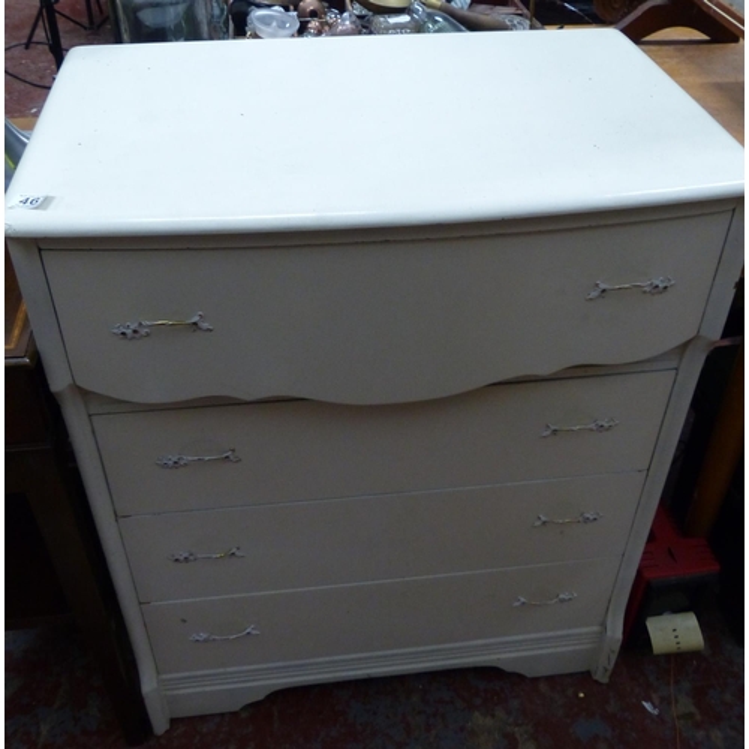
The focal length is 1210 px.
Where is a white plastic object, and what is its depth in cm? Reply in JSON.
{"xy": [674, 632], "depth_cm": 184.9}
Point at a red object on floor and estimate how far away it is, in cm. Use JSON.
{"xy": [668, 562], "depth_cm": 182.3}
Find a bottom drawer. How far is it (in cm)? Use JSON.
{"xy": [376, 616], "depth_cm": 172.0}
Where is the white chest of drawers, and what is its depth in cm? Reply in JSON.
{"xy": [372, 343], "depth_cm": 136.8}
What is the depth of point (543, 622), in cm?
178.2
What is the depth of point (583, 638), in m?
1.82
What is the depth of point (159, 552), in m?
1.57
